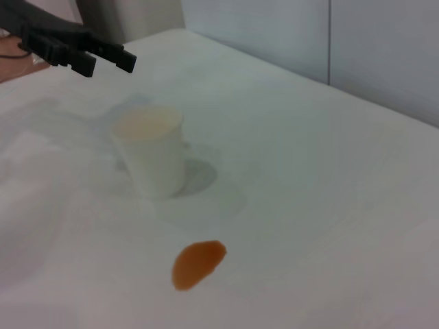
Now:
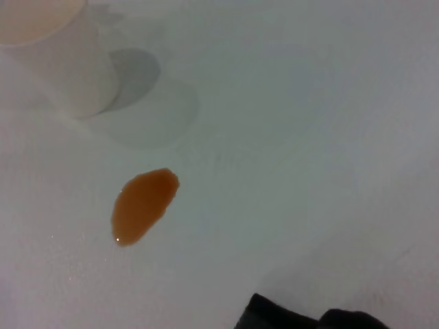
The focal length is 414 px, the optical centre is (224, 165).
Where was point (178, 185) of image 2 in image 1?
[226, 253]
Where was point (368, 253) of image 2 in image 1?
[370, 315]
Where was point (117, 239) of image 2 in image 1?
[175, 285]
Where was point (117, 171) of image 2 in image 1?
[179, 238]
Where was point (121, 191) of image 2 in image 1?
[180, 252]
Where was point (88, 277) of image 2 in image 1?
[149, 310]
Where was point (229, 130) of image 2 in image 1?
[267, 220]
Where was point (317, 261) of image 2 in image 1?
[330, 316]
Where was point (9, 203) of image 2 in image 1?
[92, 252]
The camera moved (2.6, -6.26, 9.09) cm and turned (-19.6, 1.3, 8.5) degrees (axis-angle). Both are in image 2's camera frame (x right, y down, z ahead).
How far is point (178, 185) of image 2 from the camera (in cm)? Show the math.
In image 1: (226, 253)
Lens distortion: small
Without the rotation = (226, 253) rotated by (19.6, -1.3, -8.5) degrees = (219, 110)
Shift in y = 110 - 185 = -75 px
Pixels from centre = 110 - 165 = -55 px
Depth = (focal length * move down - pixels from centre * move ahead) / shift = (414 * (-6.26) - (-55) * 9.09) / (-75) = (-2591.64 - (-499.95)) / (-75) = -2091.69 / (-75) = 27.9 cm
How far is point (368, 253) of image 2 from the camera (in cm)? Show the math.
In image 1: (370, 315)
Lens distortion: small
Without the rotation = (370, 315) rotated by (19.6, -1.3, -8.5) degrees = (361, 146)
Shift in y = 146 - 253 = -107 px
Pixels from centre = 146 - 165 = -19 px
Depth = (focal length * move down - pixels from centre * move ahead) / shift = (414 * (-6.26) - (-19) * 9.09) / (-107) = (-2591.64 - (-172.71)) / (-107) = -2418.93 / (-107) = 22.6 cm
